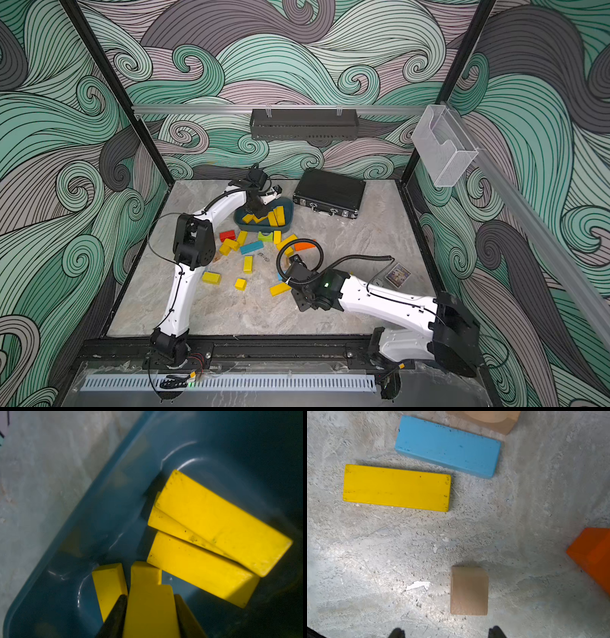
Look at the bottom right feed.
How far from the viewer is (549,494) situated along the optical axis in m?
0.191

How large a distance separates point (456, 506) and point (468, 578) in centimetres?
6.2

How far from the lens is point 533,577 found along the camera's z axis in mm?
192

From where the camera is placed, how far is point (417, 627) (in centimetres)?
18.3

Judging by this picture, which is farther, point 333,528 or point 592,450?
point 592,450

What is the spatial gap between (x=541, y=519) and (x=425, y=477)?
11.3cm

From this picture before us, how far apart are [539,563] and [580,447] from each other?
106 millimetres

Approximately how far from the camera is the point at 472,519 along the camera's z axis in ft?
0.608

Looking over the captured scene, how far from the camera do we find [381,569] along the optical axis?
17.9 cm

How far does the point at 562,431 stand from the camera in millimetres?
191

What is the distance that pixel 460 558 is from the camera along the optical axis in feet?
0.608

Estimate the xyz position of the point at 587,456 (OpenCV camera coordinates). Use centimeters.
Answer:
(11.6, -5.8, 19.3)

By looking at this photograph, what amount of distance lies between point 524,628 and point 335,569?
0.187 m

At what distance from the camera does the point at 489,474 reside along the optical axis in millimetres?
171

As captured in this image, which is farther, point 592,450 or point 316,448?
point 592,450

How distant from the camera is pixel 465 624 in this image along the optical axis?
7.37 inches

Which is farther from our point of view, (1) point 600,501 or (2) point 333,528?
(1) point 600,501

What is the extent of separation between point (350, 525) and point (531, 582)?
17.7 centimetres

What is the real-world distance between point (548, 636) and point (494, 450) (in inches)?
6.61

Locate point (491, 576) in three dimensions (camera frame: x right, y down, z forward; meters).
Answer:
(0.030, 0.046, 0.188)

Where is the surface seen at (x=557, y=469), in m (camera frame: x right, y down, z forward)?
(0.089, -0.047, 0.191)
